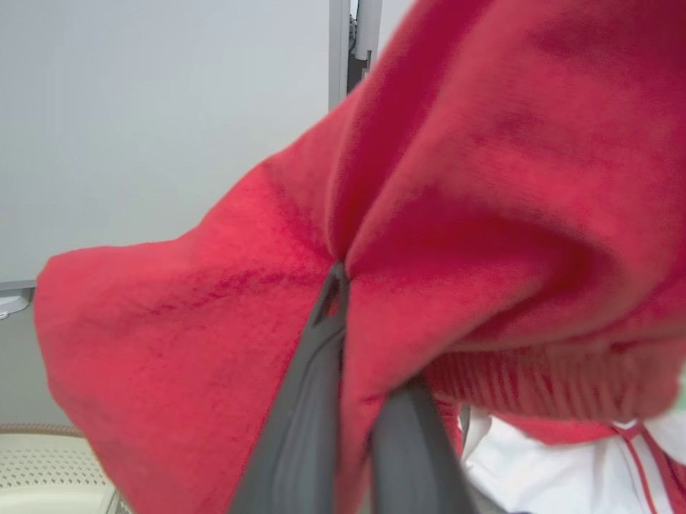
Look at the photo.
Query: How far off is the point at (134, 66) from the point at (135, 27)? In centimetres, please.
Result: 5.4
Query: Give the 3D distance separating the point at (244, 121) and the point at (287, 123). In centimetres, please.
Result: 7.3
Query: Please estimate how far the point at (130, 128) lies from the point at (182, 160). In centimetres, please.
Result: 9.1
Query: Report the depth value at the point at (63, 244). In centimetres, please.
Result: 69.8
